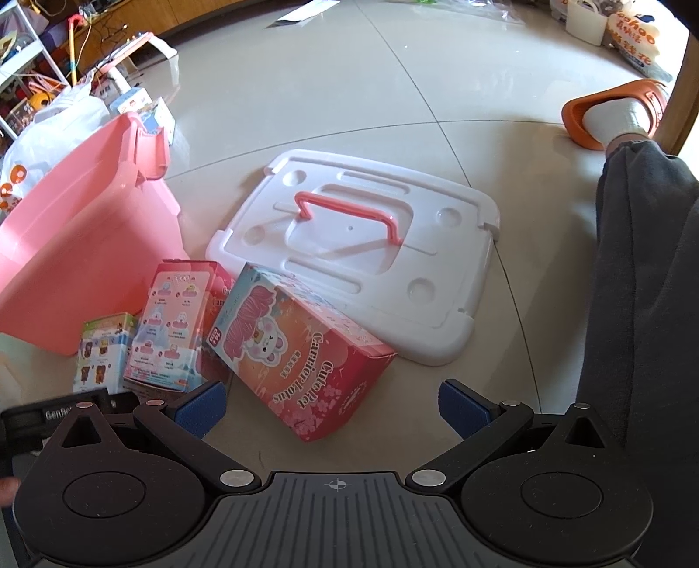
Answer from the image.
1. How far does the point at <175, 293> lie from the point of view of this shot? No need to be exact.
I'd estimate 248 mm.
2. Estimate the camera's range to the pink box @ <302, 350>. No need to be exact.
Looks like 195 mm.
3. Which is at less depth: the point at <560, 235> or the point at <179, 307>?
The point at <179, 307> is in front.
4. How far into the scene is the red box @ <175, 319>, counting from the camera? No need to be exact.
236 mm or so.
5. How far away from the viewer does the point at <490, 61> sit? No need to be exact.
470 mm, roughly.
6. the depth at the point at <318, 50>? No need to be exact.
Estimated at 567 mm.
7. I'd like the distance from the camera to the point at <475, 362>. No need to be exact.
Looks like 252 mm.
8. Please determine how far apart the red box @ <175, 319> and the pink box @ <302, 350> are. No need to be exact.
My estimate is 114 mm.
